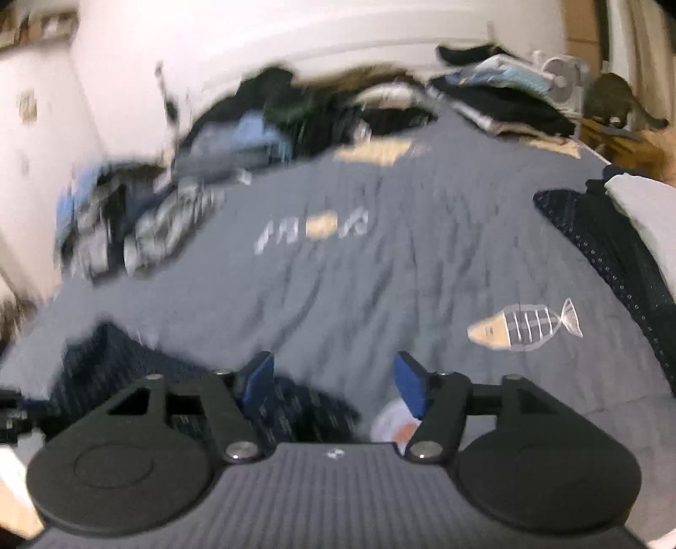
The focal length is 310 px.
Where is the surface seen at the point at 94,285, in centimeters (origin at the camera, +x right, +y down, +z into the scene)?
(-54.5, 0.2, 56.2)

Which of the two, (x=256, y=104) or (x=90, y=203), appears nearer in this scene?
(x=90, y=203)

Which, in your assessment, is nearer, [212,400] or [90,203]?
[212,400]

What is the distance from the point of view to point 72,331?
0.456 m

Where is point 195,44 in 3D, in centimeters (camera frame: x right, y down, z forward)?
(-84.6, -146.8, 136.2)

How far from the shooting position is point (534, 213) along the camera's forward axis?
1.435ft

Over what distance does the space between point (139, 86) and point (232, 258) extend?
2.062m

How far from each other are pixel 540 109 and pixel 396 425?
3.017 feet

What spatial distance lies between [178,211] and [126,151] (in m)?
2.002

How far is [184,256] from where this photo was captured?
0.552 meters

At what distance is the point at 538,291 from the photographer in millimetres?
323

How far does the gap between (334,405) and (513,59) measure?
982 mm

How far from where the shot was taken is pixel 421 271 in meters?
0.398

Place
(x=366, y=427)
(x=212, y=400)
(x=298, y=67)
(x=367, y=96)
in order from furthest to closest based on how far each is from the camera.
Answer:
(x=298, y=67) → (x=367, y=96) → (x=366, y=427) → (x=212, y=400)

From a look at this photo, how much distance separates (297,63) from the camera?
1419 millimetres

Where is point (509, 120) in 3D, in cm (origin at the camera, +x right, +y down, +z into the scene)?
(49.4, -46.2, 70.2)

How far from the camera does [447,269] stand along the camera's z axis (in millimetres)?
388

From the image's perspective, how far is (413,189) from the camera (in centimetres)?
57.4

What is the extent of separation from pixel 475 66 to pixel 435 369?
992 millimetres

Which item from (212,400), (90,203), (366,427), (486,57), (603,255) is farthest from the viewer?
(486,57)

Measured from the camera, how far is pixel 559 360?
0.251 metres

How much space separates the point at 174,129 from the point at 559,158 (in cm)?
214.5

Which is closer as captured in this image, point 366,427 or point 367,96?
point 366,427
